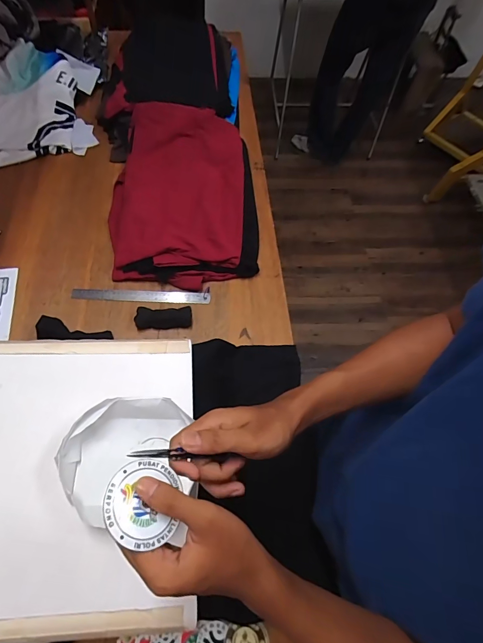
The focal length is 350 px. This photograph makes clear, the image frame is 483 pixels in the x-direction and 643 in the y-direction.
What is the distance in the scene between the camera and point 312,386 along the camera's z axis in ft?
1.27

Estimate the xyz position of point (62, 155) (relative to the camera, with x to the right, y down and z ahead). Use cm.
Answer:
(-52.3, -48.4, 98.0)

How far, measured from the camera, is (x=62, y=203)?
2.985 ft

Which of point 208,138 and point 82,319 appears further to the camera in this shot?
point 208,138

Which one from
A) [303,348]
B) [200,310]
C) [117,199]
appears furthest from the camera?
[303,348]

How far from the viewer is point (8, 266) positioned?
80.6 cm

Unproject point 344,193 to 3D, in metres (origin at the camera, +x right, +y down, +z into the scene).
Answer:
(0.612, -0.780, 2.204)

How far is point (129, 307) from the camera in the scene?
2.618ft

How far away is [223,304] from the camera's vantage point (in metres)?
0.83

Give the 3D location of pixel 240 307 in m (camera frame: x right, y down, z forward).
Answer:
(-0.006, -0.035, 0.834)

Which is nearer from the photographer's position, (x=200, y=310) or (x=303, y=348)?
(x=200, y=310)

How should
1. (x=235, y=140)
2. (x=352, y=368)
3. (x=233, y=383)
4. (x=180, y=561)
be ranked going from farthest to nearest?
(x=235, y=140), (x=233, y=383), (x=352, y=368), (x=180, y=561)

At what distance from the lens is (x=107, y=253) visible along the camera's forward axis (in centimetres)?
86.1

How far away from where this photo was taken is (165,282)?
0.83 meters

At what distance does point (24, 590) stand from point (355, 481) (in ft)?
1.45

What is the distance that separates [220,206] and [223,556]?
2.602 feet

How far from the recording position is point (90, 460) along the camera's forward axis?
1.601ft

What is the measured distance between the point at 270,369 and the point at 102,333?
37.7 centimetres

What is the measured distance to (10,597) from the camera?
0.41 meters

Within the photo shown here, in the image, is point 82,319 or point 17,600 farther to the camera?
point 82,319

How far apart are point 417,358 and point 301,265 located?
151.6 cm

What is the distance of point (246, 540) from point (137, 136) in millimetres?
1040

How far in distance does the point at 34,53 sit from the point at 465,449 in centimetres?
141.8
